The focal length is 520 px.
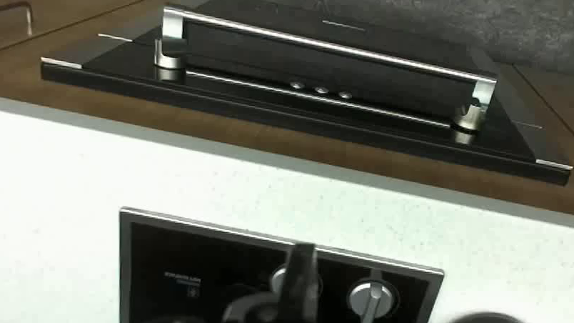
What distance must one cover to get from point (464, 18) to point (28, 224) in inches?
37.23

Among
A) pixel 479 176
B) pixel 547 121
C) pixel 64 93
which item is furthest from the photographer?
pixel 547 121

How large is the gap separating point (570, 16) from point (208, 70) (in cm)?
84.1

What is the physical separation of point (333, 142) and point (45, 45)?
417 millimetres

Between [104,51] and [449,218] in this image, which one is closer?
[449,218]

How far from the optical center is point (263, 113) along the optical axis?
1.964 feet

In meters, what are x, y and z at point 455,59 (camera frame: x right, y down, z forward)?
(0.214, -0.130, 0.654)

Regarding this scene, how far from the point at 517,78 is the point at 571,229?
632mm

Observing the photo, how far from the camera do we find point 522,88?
3.007 ft

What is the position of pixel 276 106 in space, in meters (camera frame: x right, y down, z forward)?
(-0.010, -0.061, 0.603)

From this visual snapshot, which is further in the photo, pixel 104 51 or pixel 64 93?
pixel 104 51

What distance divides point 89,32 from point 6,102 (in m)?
0.34

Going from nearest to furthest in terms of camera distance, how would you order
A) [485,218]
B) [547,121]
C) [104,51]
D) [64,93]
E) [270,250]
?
[485,218] → [270,250] → [64,93] → [104,51] → [547,121]

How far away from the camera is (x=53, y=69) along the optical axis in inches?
24.50

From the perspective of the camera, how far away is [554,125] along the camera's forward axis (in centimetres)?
75.0

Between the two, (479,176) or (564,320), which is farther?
(479,176)

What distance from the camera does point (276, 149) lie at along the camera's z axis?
53.6 centimetres

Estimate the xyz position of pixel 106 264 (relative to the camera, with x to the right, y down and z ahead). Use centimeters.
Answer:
(-17.5, 10.2, 53.4)

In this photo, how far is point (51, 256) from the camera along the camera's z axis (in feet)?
1.77

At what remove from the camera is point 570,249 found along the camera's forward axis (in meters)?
0.43

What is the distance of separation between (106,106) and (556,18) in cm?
95.6

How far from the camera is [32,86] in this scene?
607 mm

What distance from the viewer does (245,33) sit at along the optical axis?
2.074ft
